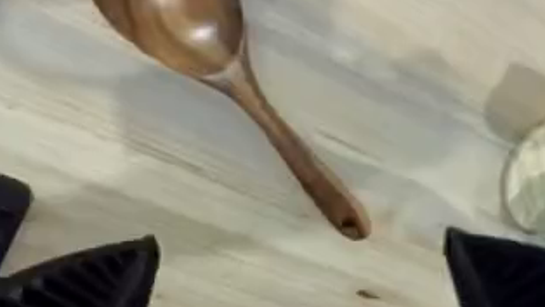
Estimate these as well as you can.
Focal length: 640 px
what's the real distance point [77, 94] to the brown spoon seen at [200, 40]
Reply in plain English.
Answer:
I'd say 0.075 metres.
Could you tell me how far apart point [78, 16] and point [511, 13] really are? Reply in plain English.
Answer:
I'd say 0.251 metres.
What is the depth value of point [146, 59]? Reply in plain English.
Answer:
Point [146, 59] sits about 0.357 metres away.
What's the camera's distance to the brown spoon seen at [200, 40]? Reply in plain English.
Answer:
Around 0.345 metres.
